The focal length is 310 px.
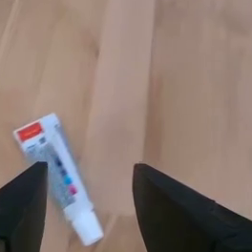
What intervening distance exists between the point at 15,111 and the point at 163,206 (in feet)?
0.644

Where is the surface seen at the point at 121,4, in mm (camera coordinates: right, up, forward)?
(-5, 117, 300)

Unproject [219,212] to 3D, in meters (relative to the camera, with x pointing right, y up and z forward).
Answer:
(0.020, -0.019, 0.074)

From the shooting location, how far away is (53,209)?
0.223 meters

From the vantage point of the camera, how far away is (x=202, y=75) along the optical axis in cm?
28.0

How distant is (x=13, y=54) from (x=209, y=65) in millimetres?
173

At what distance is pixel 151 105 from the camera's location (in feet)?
0.864

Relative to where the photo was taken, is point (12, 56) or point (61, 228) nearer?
point (61, 228)

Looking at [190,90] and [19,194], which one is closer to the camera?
[19,194]

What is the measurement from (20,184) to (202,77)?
22.5 cm

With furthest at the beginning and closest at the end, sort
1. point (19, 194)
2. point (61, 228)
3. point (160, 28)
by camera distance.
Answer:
1. point (160, 28)
2. point (61, 228)
3. point (19, 194)

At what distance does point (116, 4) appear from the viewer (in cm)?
30.0

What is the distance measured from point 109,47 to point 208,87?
9.1cm

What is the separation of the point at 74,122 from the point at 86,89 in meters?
0.032

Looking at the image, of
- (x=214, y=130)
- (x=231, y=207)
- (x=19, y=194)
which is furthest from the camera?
(x=214, y=130)

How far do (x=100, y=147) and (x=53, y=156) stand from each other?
40 mm

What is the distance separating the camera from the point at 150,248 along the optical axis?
9.2 cm

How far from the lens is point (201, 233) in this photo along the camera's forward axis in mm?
65

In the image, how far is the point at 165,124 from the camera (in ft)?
0.849

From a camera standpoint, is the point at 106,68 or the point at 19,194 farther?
the point at 106,68

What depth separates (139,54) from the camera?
0.281 metres

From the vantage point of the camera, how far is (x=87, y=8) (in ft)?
0.968

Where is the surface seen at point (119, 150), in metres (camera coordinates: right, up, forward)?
(-0.007, -0.019, 0.246)
